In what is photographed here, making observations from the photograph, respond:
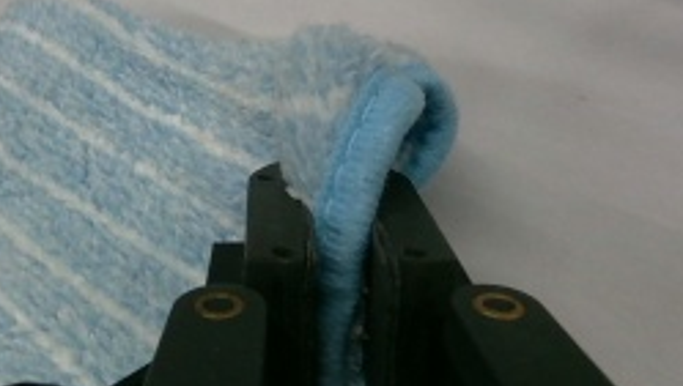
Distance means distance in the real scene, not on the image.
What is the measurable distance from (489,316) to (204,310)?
30 mm

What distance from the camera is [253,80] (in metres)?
0.12

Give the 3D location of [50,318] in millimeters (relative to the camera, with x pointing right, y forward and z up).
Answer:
(-58, 113, -25)

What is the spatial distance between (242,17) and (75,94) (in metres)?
0.06

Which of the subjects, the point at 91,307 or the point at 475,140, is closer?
the point at 91,307

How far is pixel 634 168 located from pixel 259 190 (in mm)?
79

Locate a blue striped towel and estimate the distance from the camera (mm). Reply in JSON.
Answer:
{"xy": [64, 225], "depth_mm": 120}

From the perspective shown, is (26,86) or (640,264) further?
(26,86)

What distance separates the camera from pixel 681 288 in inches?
4.52

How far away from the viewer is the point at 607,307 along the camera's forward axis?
11.6 centimetres

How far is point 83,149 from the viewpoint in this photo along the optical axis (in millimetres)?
124

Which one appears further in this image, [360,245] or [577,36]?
[577,36]

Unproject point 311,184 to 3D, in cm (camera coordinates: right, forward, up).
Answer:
(-0.5, 8.9, 0.1)

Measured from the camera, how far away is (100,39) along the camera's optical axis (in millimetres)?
136

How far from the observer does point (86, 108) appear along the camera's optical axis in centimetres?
12.8

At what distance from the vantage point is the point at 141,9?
0.598 feet

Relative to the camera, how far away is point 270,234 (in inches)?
3.03

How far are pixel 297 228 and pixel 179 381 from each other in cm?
2.9
